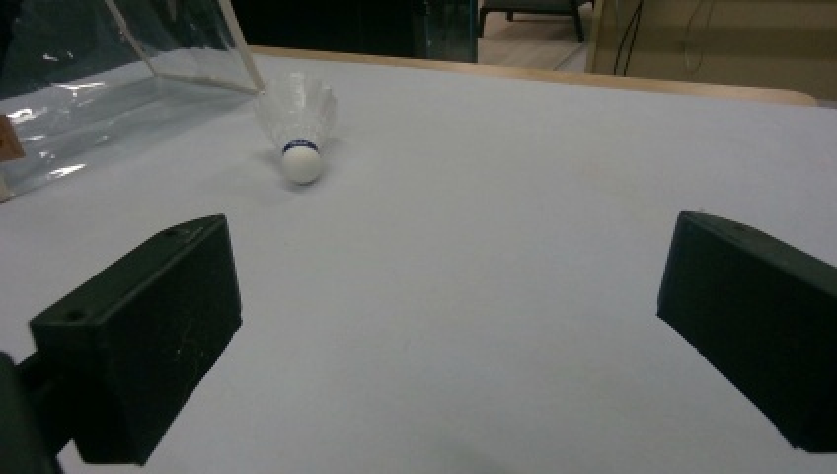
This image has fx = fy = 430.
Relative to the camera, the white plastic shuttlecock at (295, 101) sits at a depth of 30 cm.
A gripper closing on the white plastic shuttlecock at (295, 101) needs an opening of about 5 cm.
